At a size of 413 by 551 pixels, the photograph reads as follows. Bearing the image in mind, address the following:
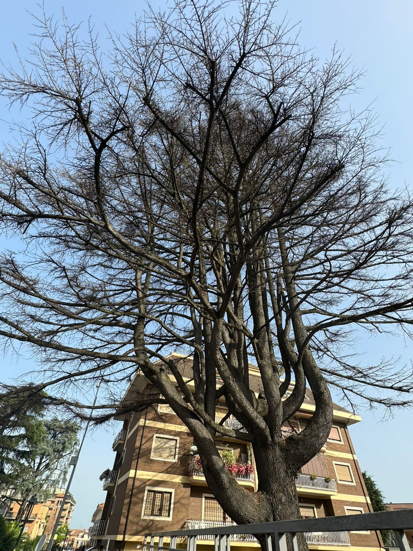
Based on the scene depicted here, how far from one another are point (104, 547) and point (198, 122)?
21.3 m

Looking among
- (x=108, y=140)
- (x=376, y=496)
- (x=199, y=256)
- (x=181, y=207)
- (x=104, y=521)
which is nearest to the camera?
(x=108, y=140)

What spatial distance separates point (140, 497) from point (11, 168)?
16.1m

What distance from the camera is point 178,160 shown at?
573 cm

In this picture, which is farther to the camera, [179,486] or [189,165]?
[179,486]

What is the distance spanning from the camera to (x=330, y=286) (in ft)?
19.7

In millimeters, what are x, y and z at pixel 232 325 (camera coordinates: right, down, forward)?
(494, 939, 6281)

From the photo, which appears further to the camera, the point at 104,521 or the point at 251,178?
the point at 104,521

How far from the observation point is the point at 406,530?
165cm

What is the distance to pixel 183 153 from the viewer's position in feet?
18.2

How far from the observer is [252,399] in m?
6.27

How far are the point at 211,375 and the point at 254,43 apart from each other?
5.36 metres

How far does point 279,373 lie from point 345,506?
17809 millimetres

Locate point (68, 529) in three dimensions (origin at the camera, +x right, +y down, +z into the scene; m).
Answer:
(-29.07, 53.52, 70.38)

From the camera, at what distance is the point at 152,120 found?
5172 mm

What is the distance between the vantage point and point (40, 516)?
5638 centimetres

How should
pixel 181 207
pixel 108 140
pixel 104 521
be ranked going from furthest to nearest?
pixel 104 521, pixel 181 207, pixel 108 140

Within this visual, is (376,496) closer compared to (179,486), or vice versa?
(179,486)

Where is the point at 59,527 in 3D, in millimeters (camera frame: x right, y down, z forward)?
(-26946, 46091, 61062)

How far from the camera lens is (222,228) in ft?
24.5

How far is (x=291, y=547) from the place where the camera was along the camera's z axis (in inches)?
87.7

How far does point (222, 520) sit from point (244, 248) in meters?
16.4

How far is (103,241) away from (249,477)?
16.6 metres
